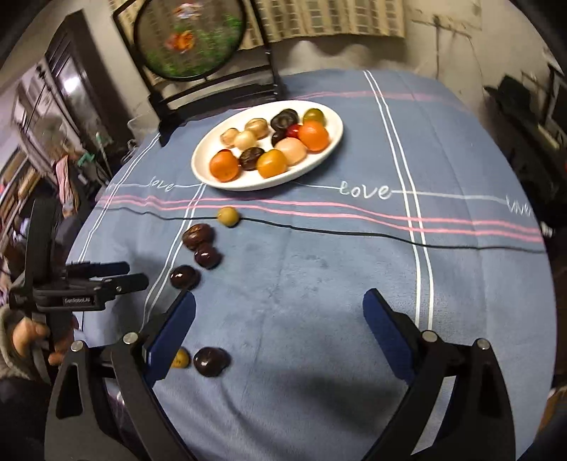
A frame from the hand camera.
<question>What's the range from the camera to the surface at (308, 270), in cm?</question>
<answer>21.8 cm</answer>
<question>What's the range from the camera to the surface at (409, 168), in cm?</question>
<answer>25.0 cm</answer>
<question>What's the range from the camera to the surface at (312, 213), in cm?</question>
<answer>25.6 cm</answer>
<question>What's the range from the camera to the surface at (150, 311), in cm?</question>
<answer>23.2 cm</answer>
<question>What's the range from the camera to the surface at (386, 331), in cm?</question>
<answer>8.1 cm</answer>
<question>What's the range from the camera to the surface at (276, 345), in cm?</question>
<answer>18.1 cm</answer>
